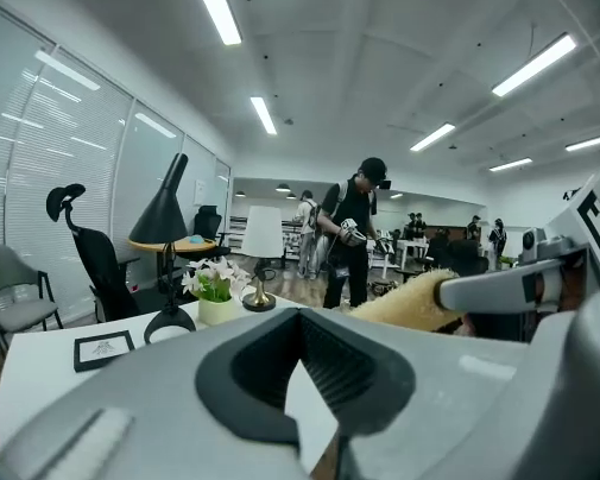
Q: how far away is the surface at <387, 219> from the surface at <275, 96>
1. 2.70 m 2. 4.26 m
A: 2.
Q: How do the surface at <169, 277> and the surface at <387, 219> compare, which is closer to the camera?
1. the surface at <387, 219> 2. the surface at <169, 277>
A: 2.
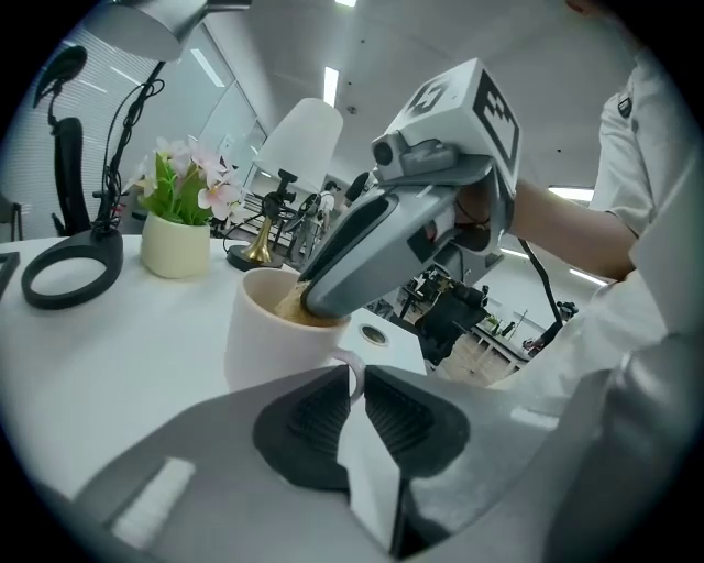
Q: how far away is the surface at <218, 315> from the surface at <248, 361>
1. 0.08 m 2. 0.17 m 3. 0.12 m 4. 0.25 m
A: 3.
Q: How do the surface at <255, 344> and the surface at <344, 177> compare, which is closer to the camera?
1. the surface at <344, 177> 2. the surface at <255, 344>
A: 2.
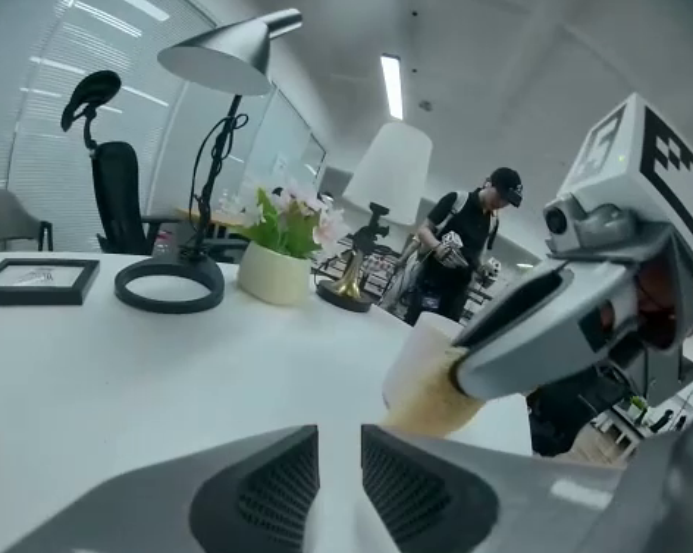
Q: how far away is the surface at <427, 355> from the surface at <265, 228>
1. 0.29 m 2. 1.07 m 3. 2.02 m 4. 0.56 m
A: 1.
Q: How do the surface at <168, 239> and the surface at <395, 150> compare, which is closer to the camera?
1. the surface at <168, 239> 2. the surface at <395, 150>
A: 2.
